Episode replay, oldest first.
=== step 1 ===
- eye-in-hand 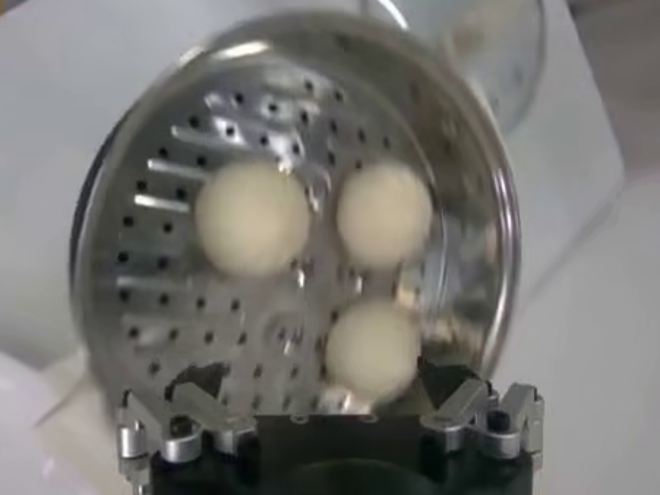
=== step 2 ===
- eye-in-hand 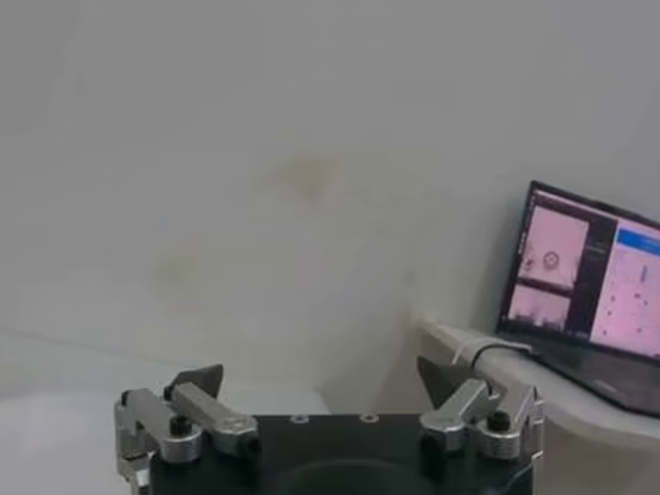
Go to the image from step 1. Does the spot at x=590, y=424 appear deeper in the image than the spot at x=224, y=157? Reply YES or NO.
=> YES
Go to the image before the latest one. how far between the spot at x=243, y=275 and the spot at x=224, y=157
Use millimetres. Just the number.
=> 80
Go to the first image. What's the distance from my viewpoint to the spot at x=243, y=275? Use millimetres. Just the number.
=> 301
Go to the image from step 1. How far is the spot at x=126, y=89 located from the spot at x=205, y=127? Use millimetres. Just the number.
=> 158
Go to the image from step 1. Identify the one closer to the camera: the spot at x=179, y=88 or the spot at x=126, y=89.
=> spot at x=179, y=88
